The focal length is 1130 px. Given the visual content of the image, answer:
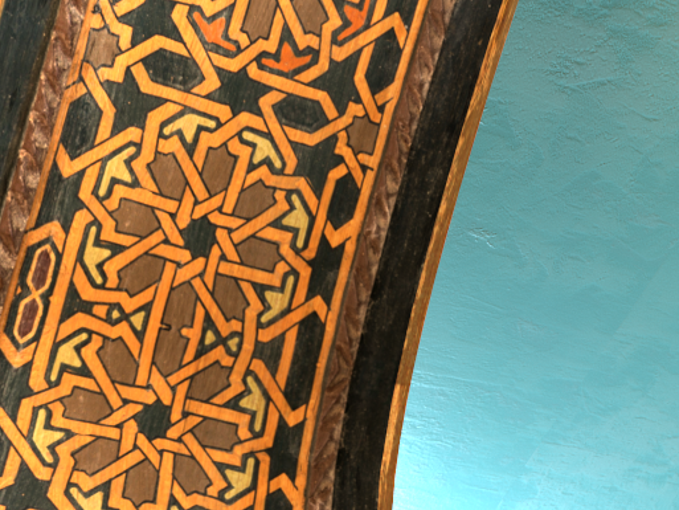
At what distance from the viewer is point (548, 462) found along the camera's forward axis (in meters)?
4.58

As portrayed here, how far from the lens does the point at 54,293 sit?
8.86 feet

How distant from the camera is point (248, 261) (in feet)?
9.24

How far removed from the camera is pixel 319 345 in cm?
282

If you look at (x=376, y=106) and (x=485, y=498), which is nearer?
(x=376, y=106)

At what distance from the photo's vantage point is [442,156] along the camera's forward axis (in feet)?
9.57

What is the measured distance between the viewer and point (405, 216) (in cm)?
290

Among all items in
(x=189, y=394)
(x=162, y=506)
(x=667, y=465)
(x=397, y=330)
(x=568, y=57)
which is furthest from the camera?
(x=667, y=465)

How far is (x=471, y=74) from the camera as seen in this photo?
9.54 feet

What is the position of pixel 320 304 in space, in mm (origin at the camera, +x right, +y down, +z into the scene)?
(-44, 121, 2843)

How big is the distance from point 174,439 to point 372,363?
509 millimetres

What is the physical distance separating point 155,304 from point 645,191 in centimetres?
177

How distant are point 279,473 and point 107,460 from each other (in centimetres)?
37

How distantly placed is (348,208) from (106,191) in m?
0.55

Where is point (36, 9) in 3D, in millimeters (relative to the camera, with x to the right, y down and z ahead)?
(-643, -514, 2740)

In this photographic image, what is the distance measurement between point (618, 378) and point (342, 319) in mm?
1806

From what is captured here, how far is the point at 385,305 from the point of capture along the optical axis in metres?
2.88

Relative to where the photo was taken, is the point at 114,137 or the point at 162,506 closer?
the point at 162,506

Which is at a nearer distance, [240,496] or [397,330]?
[240,496]

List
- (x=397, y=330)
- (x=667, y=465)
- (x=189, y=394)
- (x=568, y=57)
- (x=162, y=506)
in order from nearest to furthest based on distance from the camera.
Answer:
1. (x=162, y=506)
2. (x=189, y=394)
3. (x=397, y=330)
4. (x=568, y=57)
5. (x=667, y=465)

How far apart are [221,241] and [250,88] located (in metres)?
0.36

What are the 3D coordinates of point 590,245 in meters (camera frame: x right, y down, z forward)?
(0.86, -0.04, 3.89)

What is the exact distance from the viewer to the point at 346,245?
9.41 feet
